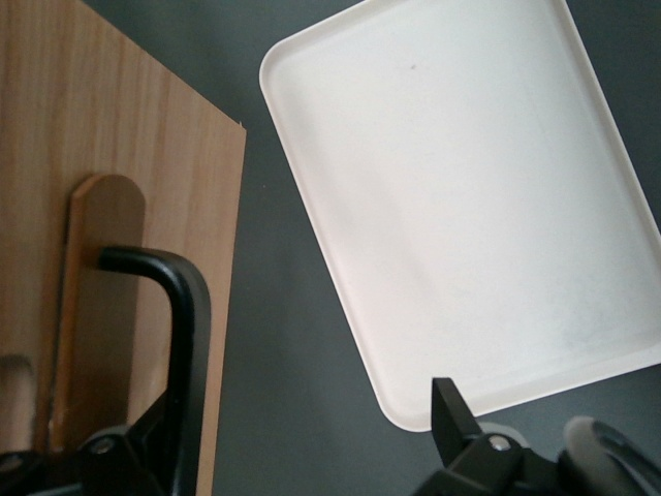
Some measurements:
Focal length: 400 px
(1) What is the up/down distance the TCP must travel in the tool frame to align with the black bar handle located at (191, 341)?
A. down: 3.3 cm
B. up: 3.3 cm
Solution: B.
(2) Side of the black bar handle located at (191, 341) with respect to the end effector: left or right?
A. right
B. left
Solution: B.
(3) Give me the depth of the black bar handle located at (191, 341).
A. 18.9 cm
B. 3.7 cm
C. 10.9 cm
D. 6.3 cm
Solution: C.
